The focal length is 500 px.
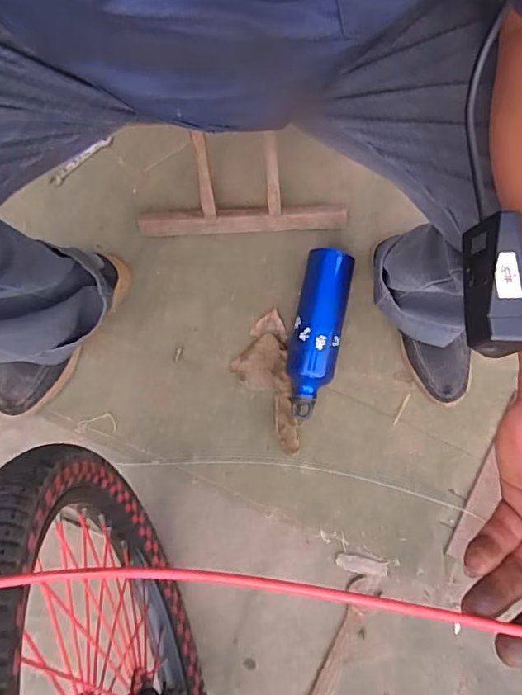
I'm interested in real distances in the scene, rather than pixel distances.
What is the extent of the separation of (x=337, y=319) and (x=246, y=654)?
1.564ft

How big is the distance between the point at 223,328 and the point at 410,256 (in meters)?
0.323

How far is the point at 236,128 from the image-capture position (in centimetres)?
38.3

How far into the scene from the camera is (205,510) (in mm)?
743

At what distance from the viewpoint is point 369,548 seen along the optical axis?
0.711 metres

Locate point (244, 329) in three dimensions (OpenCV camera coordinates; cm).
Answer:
(-2.1, -2.9, 77.4)

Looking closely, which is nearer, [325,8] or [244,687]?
[325,8]

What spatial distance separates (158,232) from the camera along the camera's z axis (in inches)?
30.55

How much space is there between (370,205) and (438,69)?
454 mm

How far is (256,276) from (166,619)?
0.487 meters

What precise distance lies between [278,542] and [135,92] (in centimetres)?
59.8

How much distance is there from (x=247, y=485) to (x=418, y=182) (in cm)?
51.0

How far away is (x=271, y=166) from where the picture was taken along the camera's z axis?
710mm

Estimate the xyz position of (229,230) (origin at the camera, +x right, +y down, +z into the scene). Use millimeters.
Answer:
(-45, -182, 776)

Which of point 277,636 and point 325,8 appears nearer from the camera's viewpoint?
point 325,8

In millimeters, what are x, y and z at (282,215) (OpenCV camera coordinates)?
(37, -205, 765)

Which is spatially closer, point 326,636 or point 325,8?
point 325,8

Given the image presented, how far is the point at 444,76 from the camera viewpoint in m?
0.332

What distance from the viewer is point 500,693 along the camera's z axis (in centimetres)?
66.4

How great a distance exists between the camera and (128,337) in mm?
783

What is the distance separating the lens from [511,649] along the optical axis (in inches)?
9.11
